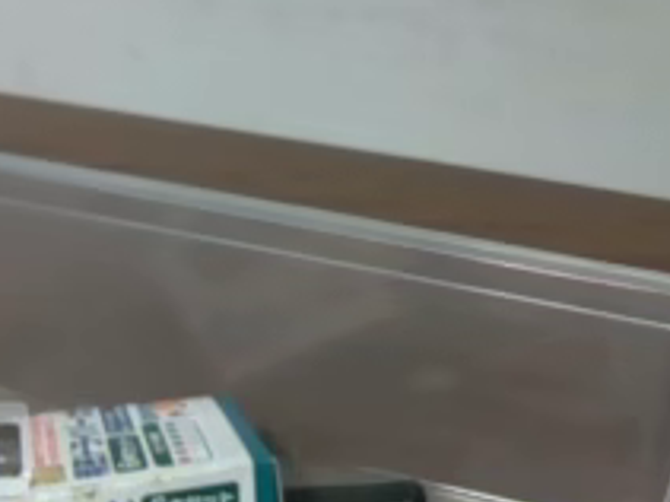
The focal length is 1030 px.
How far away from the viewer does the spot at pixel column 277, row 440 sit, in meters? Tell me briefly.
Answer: The spot at pixel column 277, row 440 sits about 0.410 m away.
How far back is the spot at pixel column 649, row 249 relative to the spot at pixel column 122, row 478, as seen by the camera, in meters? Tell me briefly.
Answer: Approximately 0.219 m.
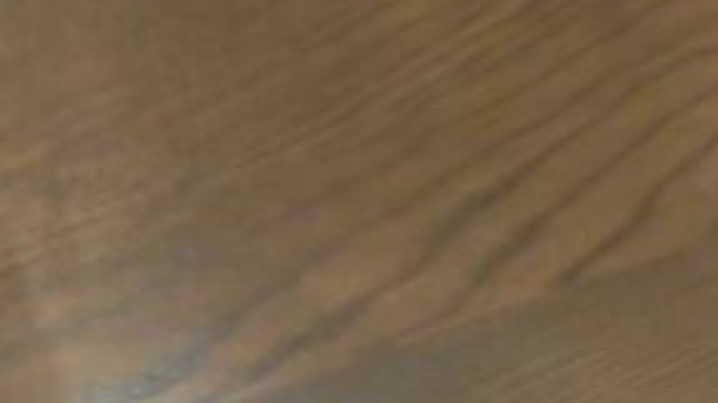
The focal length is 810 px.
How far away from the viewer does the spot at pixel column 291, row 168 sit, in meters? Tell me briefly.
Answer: The spot at pixel column 291, row 168 sits about 0.317 m away.
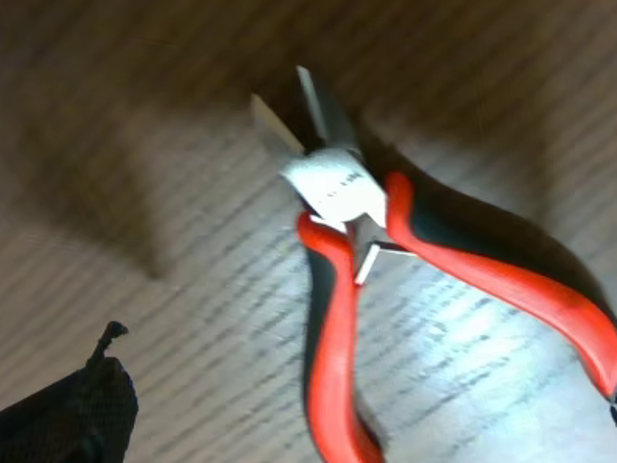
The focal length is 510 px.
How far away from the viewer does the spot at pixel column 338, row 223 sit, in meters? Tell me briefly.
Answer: The spot at pixel column 338, row 223 sits about 0.102 m away.
